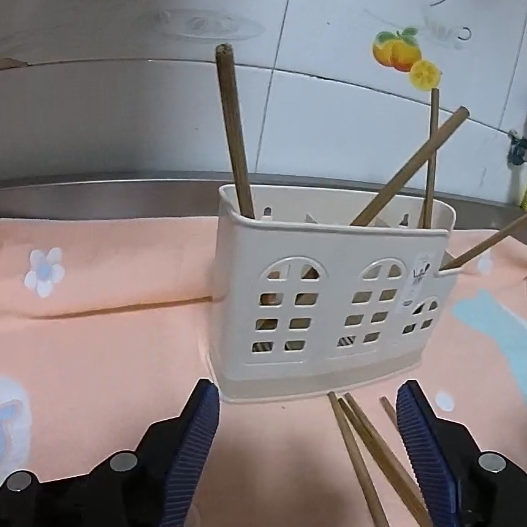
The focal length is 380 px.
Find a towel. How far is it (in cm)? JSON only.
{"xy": [108, 362], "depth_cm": 26.6}
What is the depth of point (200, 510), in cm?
18.8
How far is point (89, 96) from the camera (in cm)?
25.8
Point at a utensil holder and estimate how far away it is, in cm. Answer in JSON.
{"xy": [328, 295], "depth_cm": 23.5}
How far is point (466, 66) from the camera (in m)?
0.375
